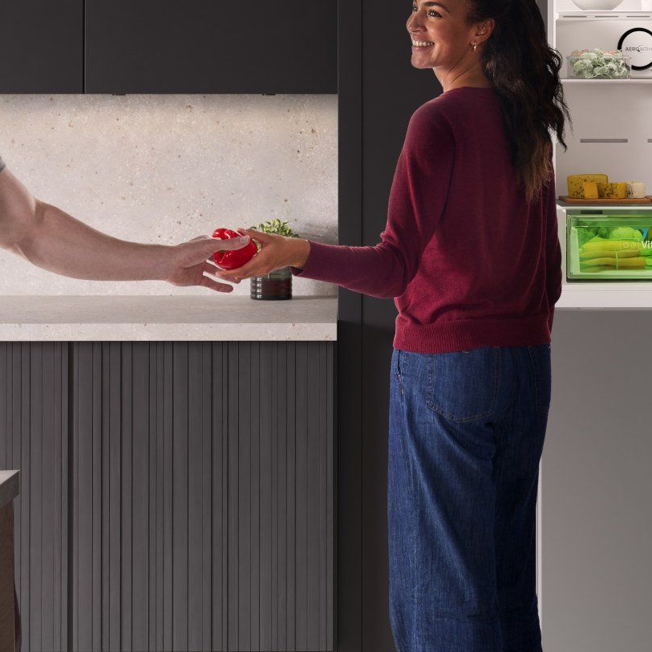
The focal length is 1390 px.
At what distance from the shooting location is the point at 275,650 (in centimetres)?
320

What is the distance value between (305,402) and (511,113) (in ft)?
3.05

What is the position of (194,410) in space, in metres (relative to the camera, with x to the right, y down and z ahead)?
(-0.30, 0.19, 3.16)

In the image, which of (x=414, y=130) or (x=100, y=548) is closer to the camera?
(x=414, y=130)

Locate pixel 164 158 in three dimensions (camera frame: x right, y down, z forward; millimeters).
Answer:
(-451, -469, 3888)

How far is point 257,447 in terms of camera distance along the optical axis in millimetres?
3159

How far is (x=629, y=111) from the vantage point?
3.36 metres

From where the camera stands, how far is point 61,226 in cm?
241

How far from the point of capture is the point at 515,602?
2.74 metres

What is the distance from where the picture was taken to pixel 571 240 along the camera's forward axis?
3226mm

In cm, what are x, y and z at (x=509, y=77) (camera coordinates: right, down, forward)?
(34, -46, 254)

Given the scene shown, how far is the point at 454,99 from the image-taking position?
98.9 inches

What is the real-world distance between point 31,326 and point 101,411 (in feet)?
0.82

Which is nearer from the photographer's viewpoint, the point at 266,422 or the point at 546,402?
the point at 546,402

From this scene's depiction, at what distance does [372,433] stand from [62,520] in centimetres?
73

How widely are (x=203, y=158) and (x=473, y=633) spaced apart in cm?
178

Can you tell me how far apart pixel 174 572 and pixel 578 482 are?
0.94 meters

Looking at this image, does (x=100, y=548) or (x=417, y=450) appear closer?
(x=417, y=450)

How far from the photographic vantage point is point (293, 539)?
318cm

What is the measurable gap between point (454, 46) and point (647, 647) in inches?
57.6

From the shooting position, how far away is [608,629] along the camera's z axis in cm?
316
